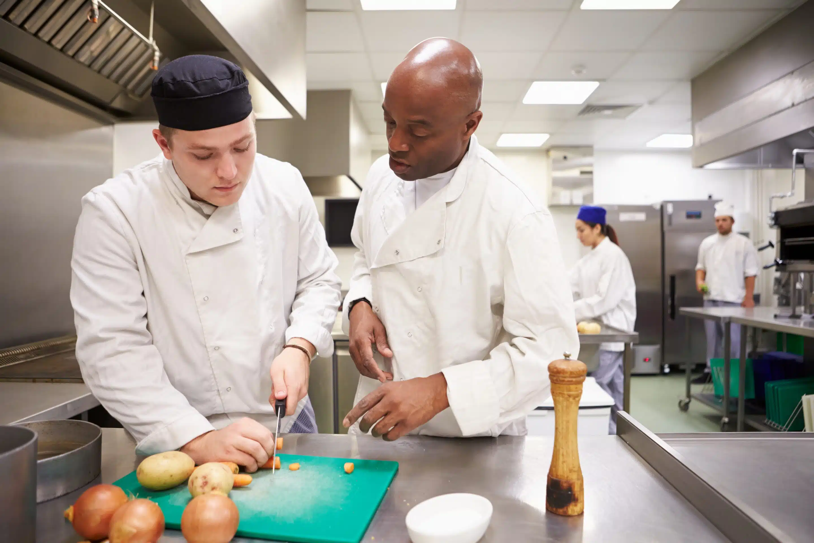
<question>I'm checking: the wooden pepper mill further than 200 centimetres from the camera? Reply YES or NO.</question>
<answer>NO</answer>
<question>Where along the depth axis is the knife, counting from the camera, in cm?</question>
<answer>105.6</answer>
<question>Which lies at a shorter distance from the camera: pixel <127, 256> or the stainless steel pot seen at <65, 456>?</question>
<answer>stainless steel pot seen at <65, 456></answer>
